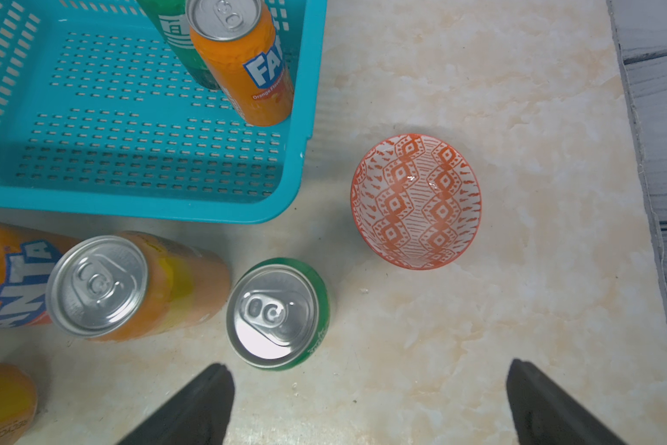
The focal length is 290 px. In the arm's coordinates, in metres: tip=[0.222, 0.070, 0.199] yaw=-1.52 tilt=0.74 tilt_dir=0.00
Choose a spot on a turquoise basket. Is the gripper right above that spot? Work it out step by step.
Turquoise basket: pixel (93, 130)
Spot straight below the gripper: (363, 317)
Offset right in the image ~ -0.285 m
Offset up in the image ~ 0.170 m
Image right, in the arm's axes = (cos(yaw), sin(yaw)) = (cos(-1.52), sin(-1.52)) = (0.051, -0.999)
Image up, in the arm's axes = (-sin(yaw), cos(yaw)) = (0.999, 0.051)
Move = offset right * image right + offset up * image up = -0.285 * (0.051, -0.999) + 0.170 * (0.999, 0.051) = (0.155, 0.293) m
New position = tip + move = (0.222, 0.070) + (0.155, 0.293) = (0.377, 0.363) m
Distance to move = sqrt(0.155**2 + 0.293**2) = 0.331 m
Lined up (within 0.02 m)? 0.331 >= 0.02, so no
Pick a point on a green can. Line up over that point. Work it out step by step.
Green can: pixel (278, 301)
Spot straight below the gripper: (363, 317)
Offset right in the image ~ -0.052 m
Offset up in the image ~ 0.016 m
Image right, in the arm's axes = (cos(yaw), sin(yaw)) = (cos(-1.52), sin(-1.52)) = (0.051, -0.999)
Image up, in the arm's axes = (-sin(yaw), cos(yaw)) = (0.999, 0.051)
Move = offset right * image right + offset up * image up = -0.052 * (0.051, -0.999) + 0.016 * (0.999, 0.051) = (0.013, 0.053) m
New position = tip + move = (0.222, 0.070) + (0.013, 0.053) = (0.235, 0.123) m
Distance to move = sqrt(0.013**2 + 0.053**2) = 0.055 m
Lined up before moving (within 0.02 m)? 0.055 >= 0.02, so no
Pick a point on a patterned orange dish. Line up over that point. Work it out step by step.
Patterned orange dish: pixel (416, 192)
Spot straight below the gripper: (363, 317)
Offset right in the image ~ 0.053 m
Offset up in the image ~ 0.114 m
Image right, in the arm's axes = (cos(yaw), sin(yaw)) = (cos(-1.52), sin(-1.52)) = (0.051, -0.999)
Image up, in the arm's axes = (-sin(yaw), cos(yaw)) = (0.999, 0.051)
Move = offset right * image right + offset up * image up = 0.053 * (0.051, -0.999) + 0.114 * (0.999, 0.051) = (0.117, -0.047) m
New position = tip + move = (0.222, 0.070) + (0.117, -0.047) = (0.339, 0.023) m
Distance to move = sqrt(0.117**2 + (-0.047)**2) = 0.126 m
Lined up before moving (within 0.02 m)? 0.126 >= 0.02, so no
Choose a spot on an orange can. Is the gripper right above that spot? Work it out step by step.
Orange can: pixel (235, 37)
Spot straight below the gripper: (363, 317)
Offset right in the image ~ -0.097 m
Offset up in the image ~ 0.184 m
Image right, in the arm's axes = (cos(yaw), sin(yaw)) = (cos(-1.52), sin(-1.52)) = (0.051, -0.999)
Image up, in the arm's axes = (-sin(yaw), cos(yaw)) = (0.999, 0.051)
Move = offset right * image right + offset up * image up = -0.097 * (0.051, -0.999) + 0.184 * (0.999, 0.051) = (0.179, 0.106) m
New position = tip + move = (0.222, 0.070) + (0.179, 0.106) = (0.401, 0.176) m
Distance to move = sqrt(0.179**2 + 0.106**2) = 0.208 m
Lined up (within 0.02 m)? 0.208 >= 0.02, so no
